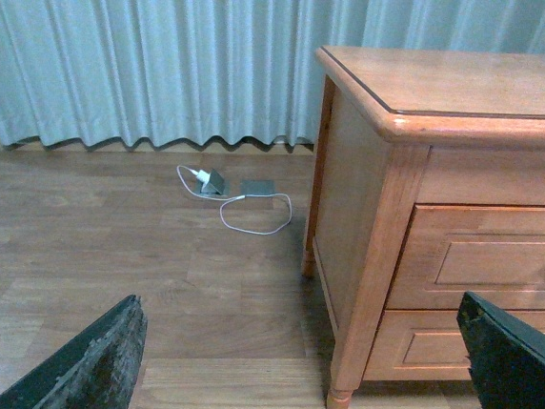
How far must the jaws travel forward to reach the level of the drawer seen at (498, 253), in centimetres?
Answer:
28.1 centimetres from the fingertips.
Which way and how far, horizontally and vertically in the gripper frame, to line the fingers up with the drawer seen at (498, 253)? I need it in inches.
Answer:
You'd move 10.3 inches right and 6.4 inches down.
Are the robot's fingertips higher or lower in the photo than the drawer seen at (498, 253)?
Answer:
In the photo, the robot's fingertips appear lower than the drawer seen at (498, 253).
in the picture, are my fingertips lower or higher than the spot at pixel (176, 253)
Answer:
The fingertips are lower in the picture.
